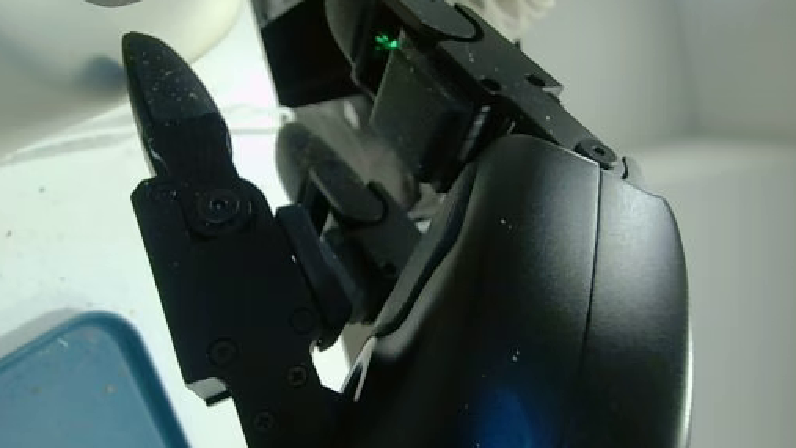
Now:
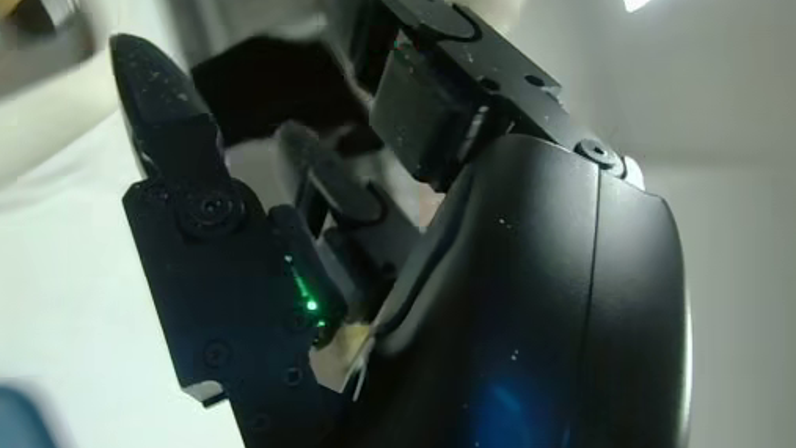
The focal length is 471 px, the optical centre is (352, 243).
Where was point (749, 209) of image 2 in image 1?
out of view
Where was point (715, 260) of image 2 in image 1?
[794, 246]
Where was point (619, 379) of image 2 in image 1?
on the gripper
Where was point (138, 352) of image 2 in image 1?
hidden
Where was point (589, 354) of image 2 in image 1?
on the gripper
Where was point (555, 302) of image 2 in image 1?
on the gripper
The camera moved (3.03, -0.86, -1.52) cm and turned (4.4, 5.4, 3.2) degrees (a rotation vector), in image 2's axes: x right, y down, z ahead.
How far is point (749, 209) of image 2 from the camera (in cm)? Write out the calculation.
Match in image 1: out of view, so can't triangulate
Estimated depth ~ 281.8 cm
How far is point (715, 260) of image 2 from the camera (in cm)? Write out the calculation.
Match in image 1: (794, 246)
Lens distortion: small
Corrected for the turn = (794, 246) rotated by (-4.4, -5.4, -3.2) degrees = (718, 259)
Parallax in x = 718 - 715 = 3 px, too small to triangulate
Estimated depth ~ 292.0 cm
